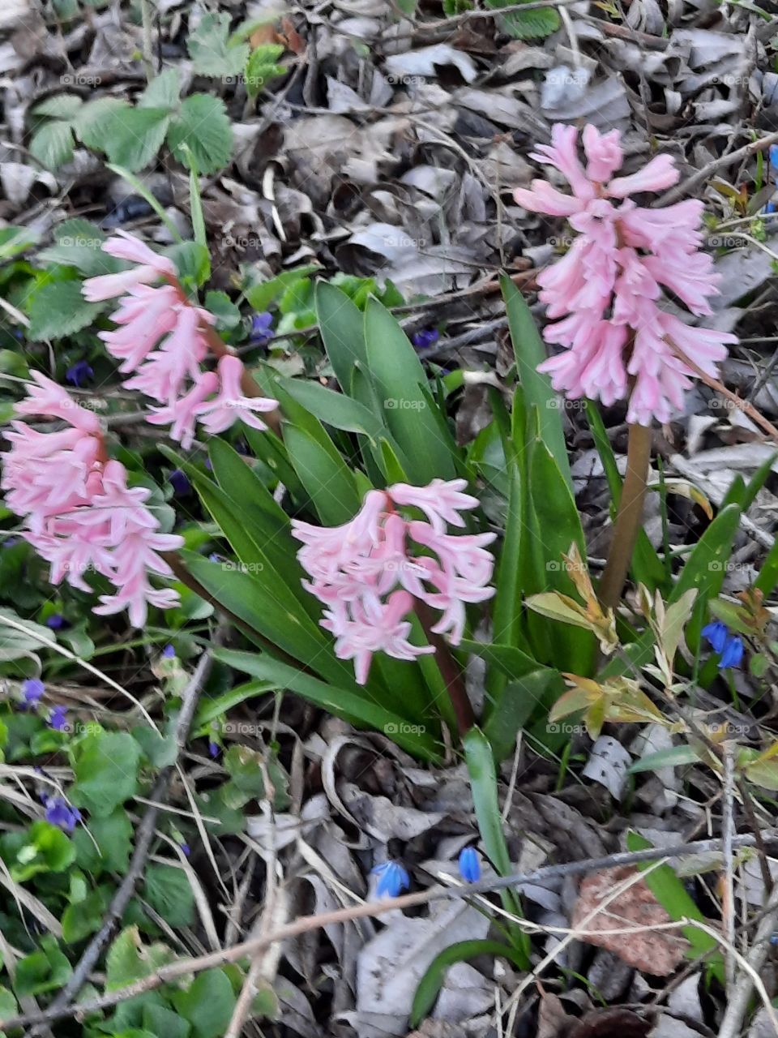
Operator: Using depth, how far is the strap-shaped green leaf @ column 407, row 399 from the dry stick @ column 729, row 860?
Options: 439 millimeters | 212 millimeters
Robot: 212 millimeters
